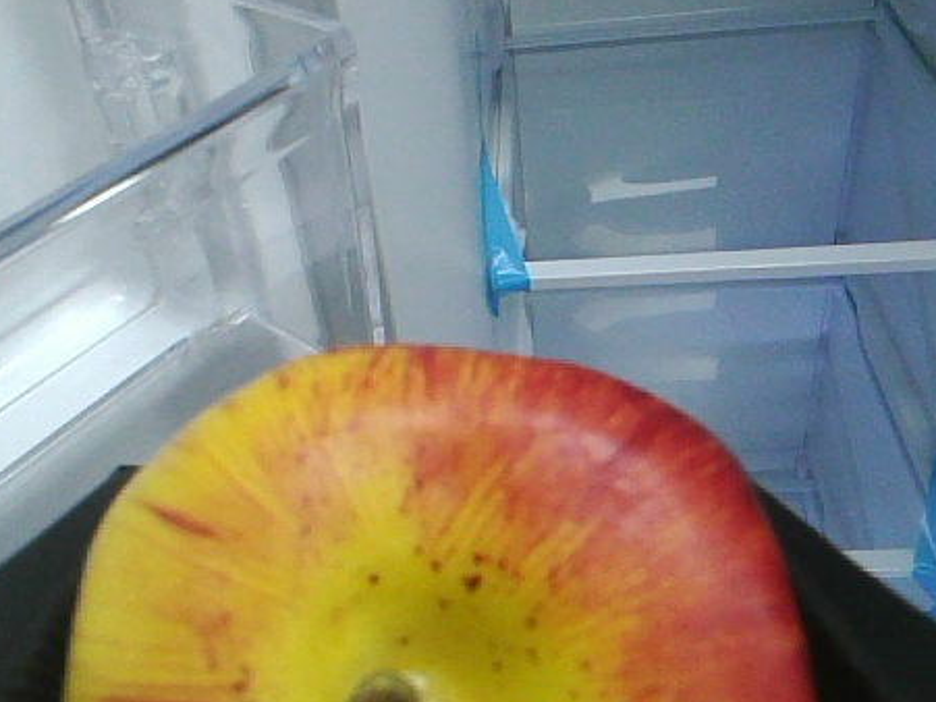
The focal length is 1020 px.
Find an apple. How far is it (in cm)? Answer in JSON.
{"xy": [443, 611], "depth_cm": 8.2}
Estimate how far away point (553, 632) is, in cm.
8.3
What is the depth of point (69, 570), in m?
0.09
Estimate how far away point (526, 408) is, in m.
0.09
